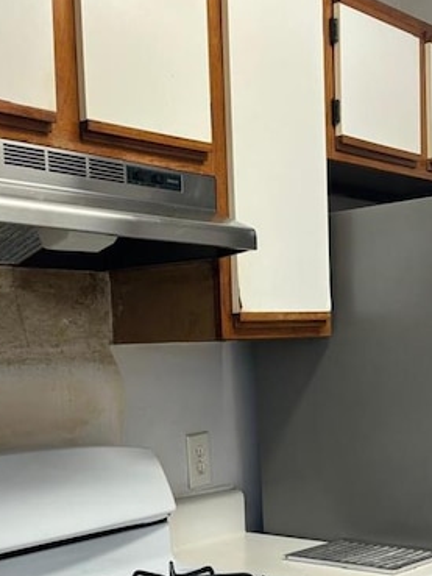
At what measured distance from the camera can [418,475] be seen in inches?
84.4

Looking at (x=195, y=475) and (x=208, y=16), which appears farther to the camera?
(x=195, y=475)

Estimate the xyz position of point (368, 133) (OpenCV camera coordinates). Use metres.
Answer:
(0.36, -0.36, 2.44)

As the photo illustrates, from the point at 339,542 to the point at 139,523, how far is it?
52 centimetres

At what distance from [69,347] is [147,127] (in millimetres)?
517

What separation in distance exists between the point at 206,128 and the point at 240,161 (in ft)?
0.37

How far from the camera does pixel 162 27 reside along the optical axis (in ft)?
6.23

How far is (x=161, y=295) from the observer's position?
2091mm

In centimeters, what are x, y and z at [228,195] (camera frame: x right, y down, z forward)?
(2, -18, 202)

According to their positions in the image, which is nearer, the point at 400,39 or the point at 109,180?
the point at 109,180

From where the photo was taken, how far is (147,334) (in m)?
2.13

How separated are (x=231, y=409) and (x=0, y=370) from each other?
2.38 feet

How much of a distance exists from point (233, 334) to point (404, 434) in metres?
0.47

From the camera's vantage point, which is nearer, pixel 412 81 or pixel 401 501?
pixel 401 501

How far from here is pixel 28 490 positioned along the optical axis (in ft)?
5.96

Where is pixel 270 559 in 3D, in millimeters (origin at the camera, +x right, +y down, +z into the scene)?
(120, 590, 2126)

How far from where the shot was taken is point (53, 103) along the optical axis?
66.5 inches

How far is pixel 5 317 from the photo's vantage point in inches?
77.9

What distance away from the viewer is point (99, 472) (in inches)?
77.3

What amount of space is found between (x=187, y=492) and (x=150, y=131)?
90 centimetres

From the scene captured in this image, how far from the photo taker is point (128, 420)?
2.23 metres

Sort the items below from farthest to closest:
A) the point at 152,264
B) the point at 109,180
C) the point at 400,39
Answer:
the point at 400,39, the point at 152,264, the point at 109,180

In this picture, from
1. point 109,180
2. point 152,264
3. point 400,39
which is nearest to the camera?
point 109,180
